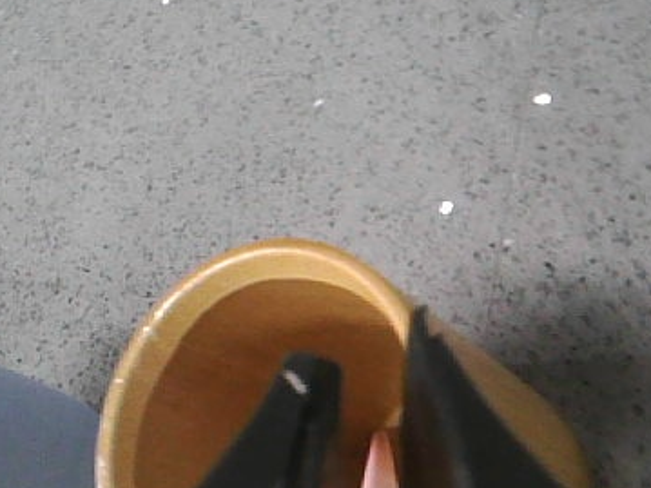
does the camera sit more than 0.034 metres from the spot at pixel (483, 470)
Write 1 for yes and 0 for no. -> 1
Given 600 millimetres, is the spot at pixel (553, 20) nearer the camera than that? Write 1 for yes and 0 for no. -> 1
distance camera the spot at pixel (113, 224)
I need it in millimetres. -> It's about 422 millimetres away.
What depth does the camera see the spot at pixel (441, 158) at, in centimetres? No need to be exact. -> Roughly 35 centimetres.
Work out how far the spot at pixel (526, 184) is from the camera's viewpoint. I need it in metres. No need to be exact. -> It's about 0.32 metres away.
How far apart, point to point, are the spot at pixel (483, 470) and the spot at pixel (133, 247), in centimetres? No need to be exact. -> I get 34 centimetres.
